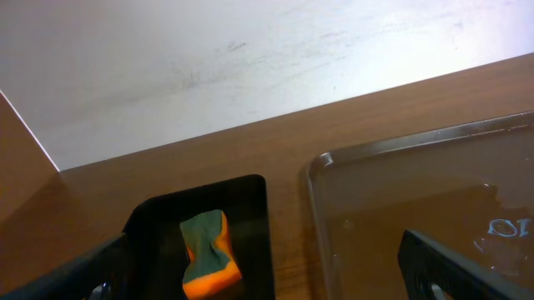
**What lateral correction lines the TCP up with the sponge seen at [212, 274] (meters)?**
From here, 0.055 meters left.

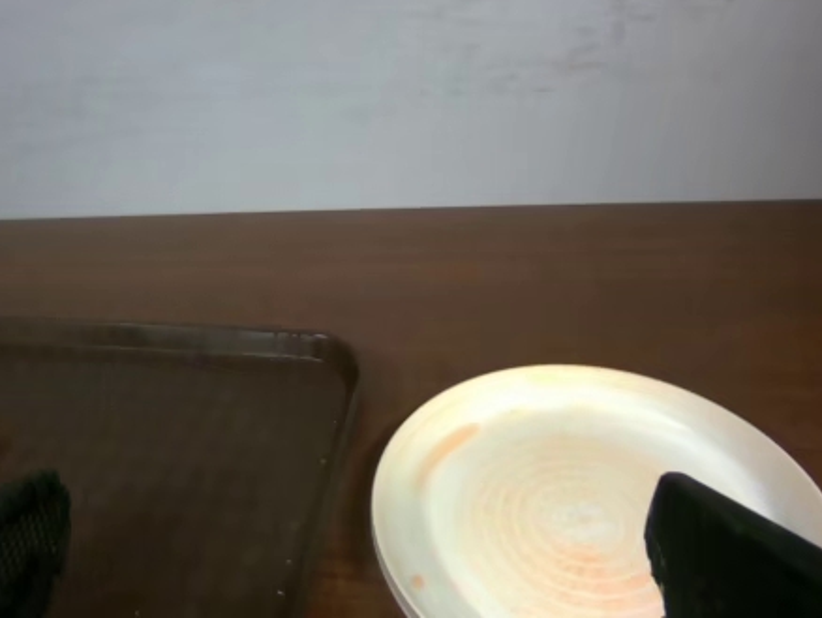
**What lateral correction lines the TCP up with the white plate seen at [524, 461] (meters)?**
From here, 0.086 meters right.

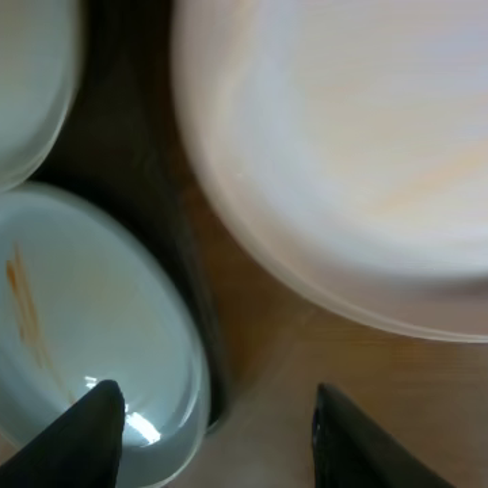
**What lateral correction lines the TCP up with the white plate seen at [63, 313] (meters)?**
From here, 0.096 meters left.

